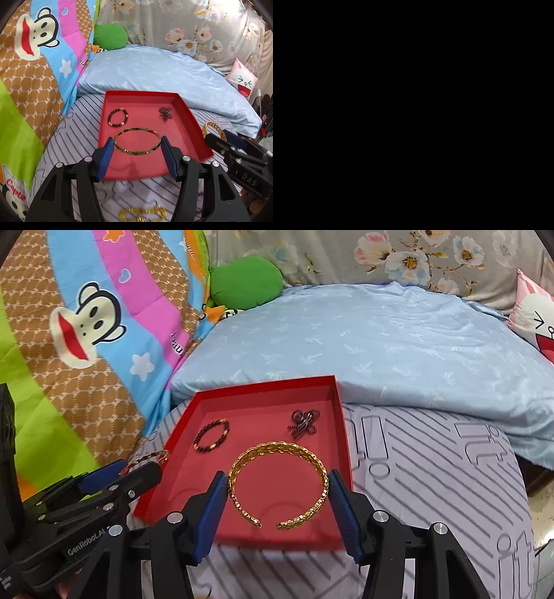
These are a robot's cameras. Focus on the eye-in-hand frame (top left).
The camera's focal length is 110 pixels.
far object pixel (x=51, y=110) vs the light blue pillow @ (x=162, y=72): the light blue pillow @ (x=162, y=72)
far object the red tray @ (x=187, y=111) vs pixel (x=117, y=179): the red tray @ (x=187, y=111)
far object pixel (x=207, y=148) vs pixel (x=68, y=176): pixel (x=207, y=148)
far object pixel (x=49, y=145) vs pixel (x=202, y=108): pixel (x=202, y=108)
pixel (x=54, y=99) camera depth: 219 millimetres
